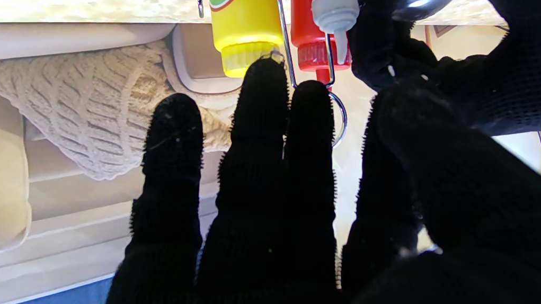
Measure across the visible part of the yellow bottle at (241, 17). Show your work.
True size: about 4.1 cm
Opposite edges: (212, 22), (278, 11)
Size in pixels = sqrt((278 - 212)^2 + (22 - 11)^2) = 67 px
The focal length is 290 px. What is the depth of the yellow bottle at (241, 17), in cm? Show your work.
Distance from the camera = focal length * true size / size in pixels = 290 * 4.1 / 67 = 17.7 cm
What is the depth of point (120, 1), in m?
0.343
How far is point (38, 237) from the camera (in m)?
0.301
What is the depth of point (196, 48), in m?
0.430
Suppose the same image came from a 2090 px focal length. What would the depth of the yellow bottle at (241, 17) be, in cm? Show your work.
Distance from the camera = focal length * true size / size in pixels = 2090 * 4.1 / 67 = 127.9 cm
